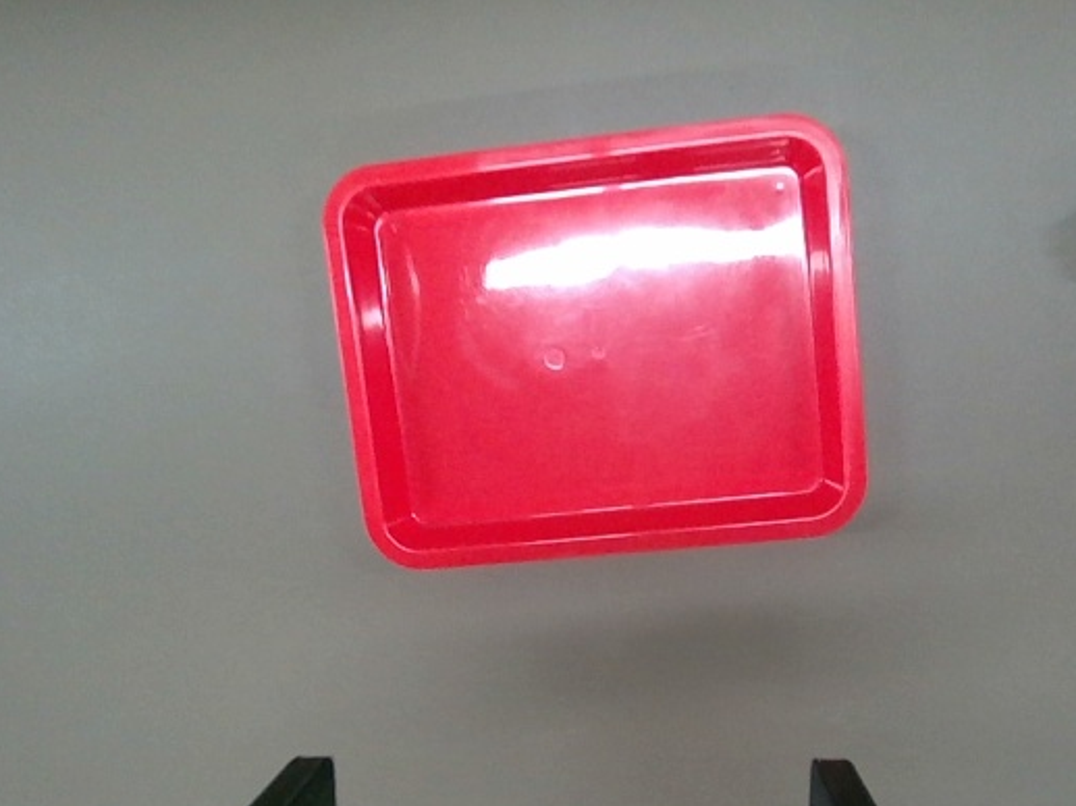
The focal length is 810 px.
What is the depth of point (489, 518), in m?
0.562
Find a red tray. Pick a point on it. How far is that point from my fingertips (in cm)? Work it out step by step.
Where the fingertips would meet: at (575, 776), depth ≈ 16.4 cm
Red tray: at (601, 341), depth ≈ 54.0 cm
Forward = object depth - fingertip depth = 54.0 - 16.4 = 37.6 cm
Right of the fingertips ≈ -0.6 cm
Down from the fingertips ≈ -15.0 cm
Straight-line distance = √(forward² + right² + down²) = √(37.6² + (-0.6)² + (-15.0)²) = 40.5 cm
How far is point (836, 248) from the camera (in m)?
0.498
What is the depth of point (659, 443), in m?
0.547
